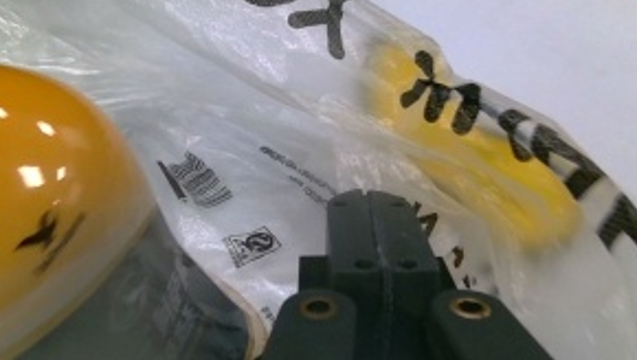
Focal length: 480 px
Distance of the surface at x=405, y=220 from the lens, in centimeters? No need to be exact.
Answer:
That's 10 centimeters.
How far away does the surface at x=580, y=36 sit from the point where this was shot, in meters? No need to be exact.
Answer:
The surface at x=580, y=36 sits about 0.26 meters away.
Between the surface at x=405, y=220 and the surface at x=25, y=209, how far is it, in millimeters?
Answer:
About 72 millimeters.
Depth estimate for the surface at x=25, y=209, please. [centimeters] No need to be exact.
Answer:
The depth is 7 centimeters.
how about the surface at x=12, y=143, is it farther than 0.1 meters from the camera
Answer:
no
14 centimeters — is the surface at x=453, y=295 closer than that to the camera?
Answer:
yes
